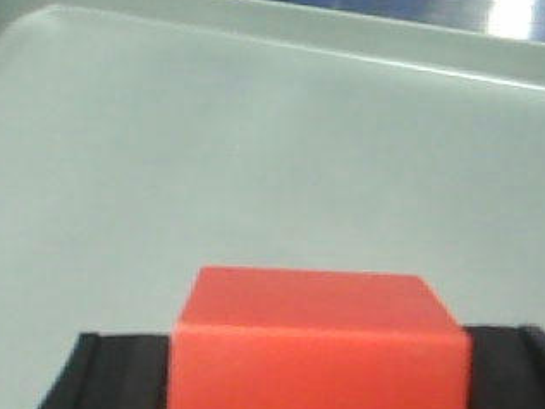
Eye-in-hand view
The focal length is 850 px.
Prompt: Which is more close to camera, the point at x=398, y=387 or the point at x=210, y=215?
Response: point at x=398, y=387

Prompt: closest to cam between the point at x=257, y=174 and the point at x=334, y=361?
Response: point at x=334, y=361

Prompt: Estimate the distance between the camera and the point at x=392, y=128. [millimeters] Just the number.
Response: 333

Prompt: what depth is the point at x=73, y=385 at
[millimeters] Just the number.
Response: 101

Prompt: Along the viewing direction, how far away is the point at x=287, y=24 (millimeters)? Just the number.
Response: 372

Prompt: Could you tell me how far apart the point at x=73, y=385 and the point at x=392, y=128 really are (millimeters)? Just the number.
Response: 248

